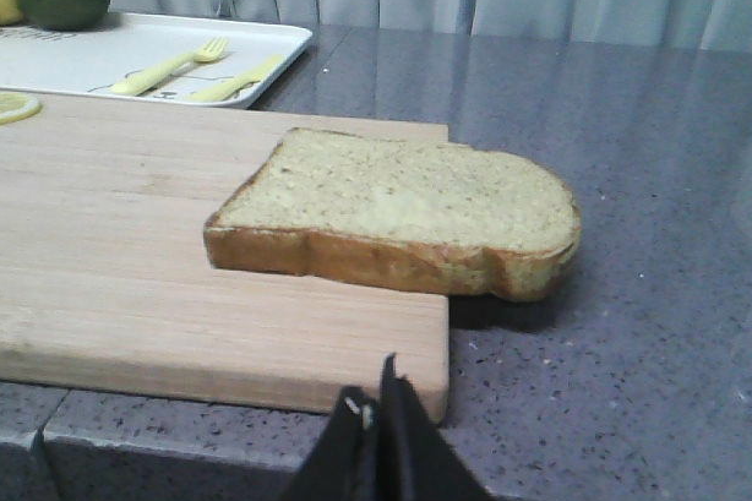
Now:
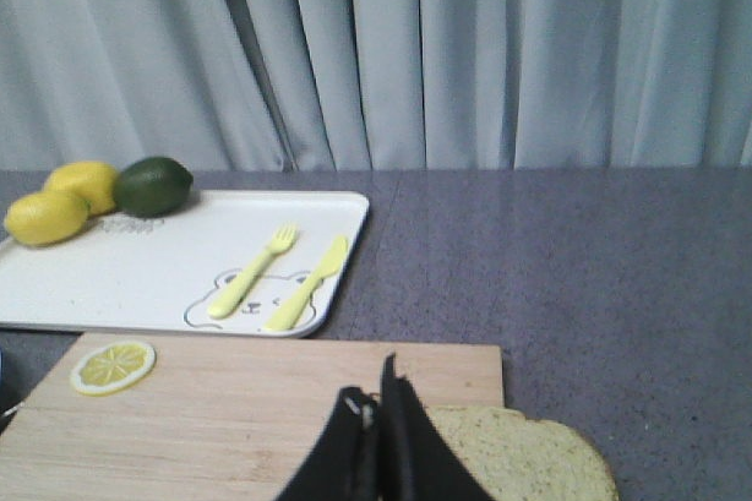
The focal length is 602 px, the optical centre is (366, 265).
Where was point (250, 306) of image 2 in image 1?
[164, 94]
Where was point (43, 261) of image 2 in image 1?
out of view
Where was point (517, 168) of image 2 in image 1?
[474, 34]
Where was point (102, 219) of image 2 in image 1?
[2, 29]
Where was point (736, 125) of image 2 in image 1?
[699, 2]
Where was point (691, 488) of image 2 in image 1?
[650, 240]
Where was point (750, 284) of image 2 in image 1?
[710, 117]
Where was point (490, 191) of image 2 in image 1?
[445, 46]
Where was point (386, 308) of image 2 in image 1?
[323, 107]
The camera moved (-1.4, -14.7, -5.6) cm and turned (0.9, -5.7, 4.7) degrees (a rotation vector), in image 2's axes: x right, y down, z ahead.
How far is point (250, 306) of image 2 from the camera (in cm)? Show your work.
In image 1: (164, 94)
Lens distortion: small
Without the rotation = (164, 94) rotated by (-0.9, 5.7, -4.7) degrees = (217, 123)
Shift in y = 123 - 306 = -183 px
Pixels from centre = 123 - 265 = -142 px
Depth = (focal length * move down - pixels from centre * move ahead) / shift = (602 * (-14.7) - (-142) * (-5.6)) / (-183) = (-8849.4 - 795.2) / (-183) = -9644.6 / (-183) = 52.7 cm
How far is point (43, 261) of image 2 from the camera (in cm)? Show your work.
In image 1: out of view, so can't triangulate
Depth: about 62.8 cm
